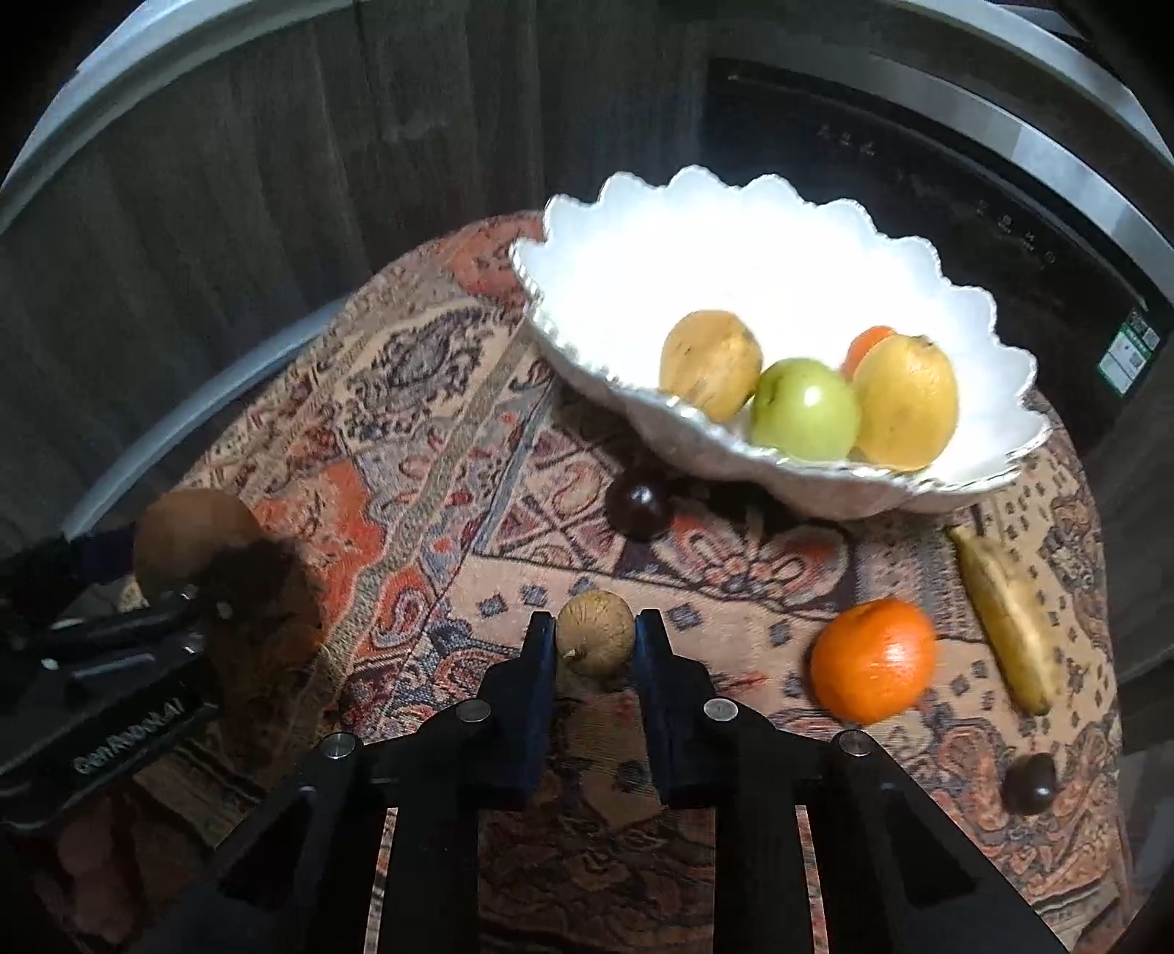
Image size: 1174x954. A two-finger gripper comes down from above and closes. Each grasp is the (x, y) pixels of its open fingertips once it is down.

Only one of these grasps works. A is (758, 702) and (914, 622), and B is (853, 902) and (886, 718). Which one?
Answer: A

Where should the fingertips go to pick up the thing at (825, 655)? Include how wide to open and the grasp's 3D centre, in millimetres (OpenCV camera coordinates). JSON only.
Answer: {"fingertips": [[820, 594], [879, 750]], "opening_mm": 64, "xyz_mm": [92, 59, 134]}

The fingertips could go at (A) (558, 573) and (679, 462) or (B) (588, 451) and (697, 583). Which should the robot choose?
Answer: B

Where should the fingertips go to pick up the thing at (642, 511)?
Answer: [[575, 502], [698, 520]]

